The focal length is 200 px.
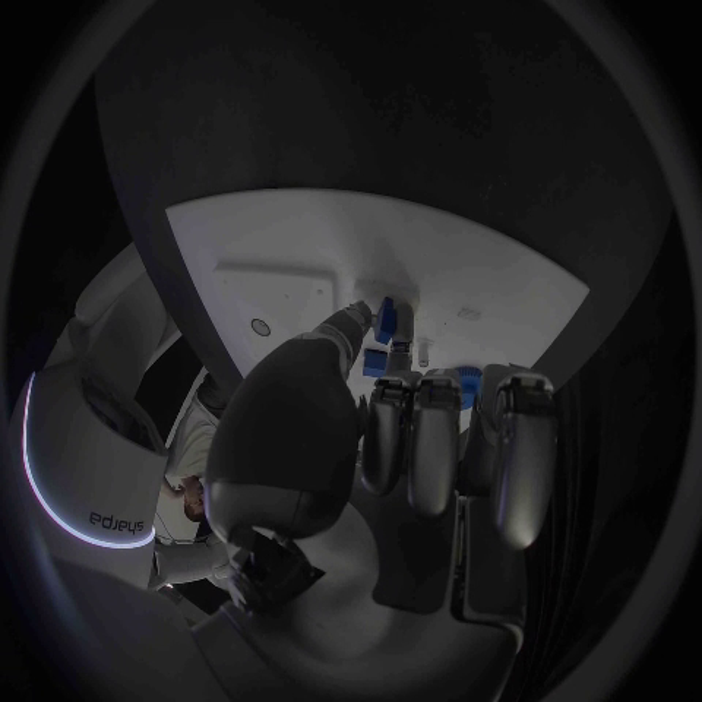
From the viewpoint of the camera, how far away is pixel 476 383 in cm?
18.6

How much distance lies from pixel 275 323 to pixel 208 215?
101 mm

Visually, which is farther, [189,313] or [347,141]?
[189,313]

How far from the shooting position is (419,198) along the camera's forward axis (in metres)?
0.107

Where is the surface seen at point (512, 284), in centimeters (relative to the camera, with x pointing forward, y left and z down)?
(12.3, -12.6, -4.3)

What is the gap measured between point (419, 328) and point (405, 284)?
0.128 feet

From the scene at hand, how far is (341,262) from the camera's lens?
0.461 feet

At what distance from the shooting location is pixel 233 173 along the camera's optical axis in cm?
10.7

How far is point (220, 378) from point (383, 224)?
357 mm

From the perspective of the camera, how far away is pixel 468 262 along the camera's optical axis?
0.122 m

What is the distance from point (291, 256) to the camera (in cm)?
14.2

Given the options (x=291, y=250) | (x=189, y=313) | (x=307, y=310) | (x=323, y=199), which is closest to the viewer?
(x=323, y=199)

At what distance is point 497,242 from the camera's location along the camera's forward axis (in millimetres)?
107

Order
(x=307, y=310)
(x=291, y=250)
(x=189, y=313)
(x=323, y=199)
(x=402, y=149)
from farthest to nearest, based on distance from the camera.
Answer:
1. (x=189, y=313)
2. (x=307, y=310)
3. (x=291, y=250)
4. (x=323, y=199)
5. (x=402, y=149)

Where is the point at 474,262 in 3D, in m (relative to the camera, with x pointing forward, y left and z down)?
(0.121, -0.087, -0.051)

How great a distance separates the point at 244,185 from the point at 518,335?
0.844 ft

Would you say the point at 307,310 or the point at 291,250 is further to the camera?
the point at 307,310

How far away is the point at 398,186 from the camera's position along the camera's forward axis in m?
0.105

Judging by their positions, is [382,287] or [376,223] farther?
[382,287]

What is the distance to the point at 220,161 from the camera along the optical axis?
100 mm

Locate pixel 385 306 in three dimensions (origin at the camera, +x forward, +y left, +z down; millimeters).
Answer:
(145, -24, -27)

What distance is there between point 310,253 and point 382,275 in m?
0.055

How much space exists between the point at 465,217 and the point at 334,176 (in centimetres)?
8.9
